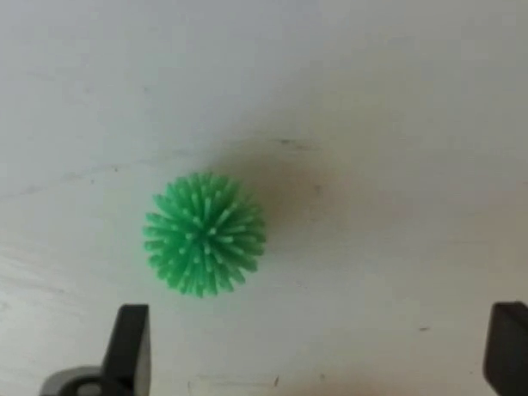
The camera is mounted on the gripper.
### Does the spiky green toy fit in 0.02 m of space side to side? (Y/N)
N

